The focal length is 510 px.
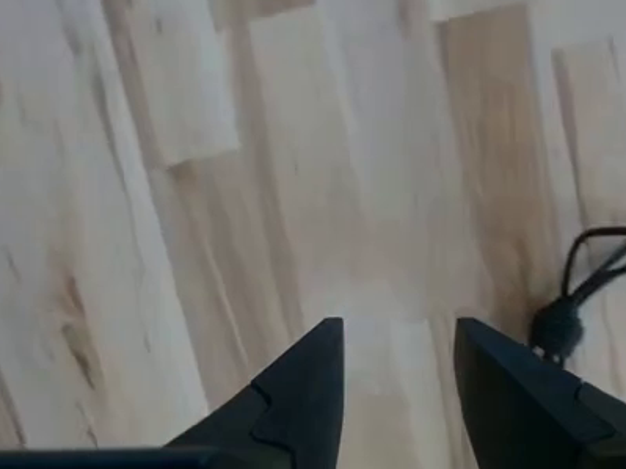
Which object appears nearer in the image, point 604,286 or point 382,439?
point 604,286

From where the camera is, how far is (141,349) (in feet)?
0.786

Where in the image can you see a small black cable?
(618,269)

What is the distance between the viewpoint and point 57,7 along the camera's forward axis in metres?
0.230

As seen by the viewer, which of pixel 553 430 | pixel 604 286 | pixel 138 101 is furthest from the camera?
pixel 138 101

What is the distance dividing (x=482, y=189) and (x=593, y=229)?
0.051 metres

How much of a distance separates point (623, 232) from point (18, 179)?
26.7 cm

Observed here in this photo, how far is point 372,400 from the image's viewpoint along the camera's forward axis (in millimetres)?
228

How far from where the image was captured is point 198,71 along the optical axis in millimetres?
224

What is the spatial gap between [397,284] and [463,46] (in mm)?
104

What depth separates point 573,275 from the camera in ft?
0.691

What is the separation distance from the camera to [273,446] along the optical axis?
0.057 meters

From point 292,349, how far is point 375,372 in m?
0.148

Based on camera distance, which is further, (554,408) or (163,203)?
(163,203)

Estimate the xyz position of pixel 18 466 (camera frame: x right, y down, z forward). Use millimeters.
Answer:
(-21, 16, 37)

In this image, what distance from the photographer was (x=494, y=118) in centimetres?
20.9

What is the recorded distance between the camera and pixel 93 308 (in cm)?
24.1

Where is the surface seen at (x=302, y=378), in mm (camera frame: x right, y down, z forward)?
(-1, 22, 76)
